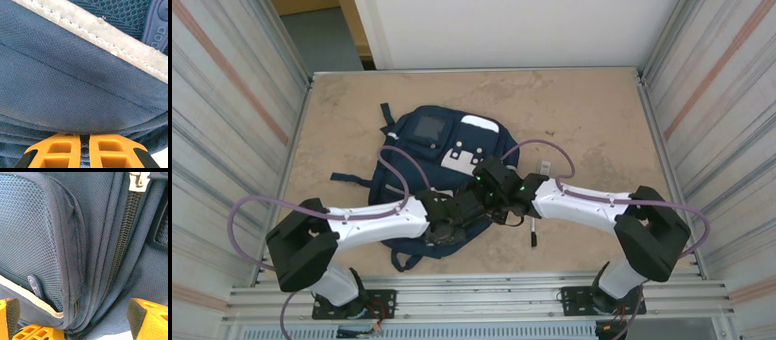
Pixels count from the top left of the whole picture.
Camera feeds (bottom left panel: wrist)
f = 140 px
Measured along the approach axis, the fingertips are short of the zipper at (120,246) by 1.7 cm.
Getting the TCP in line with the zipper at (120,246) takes 3.2 cm to the right and 3.5 cm up.
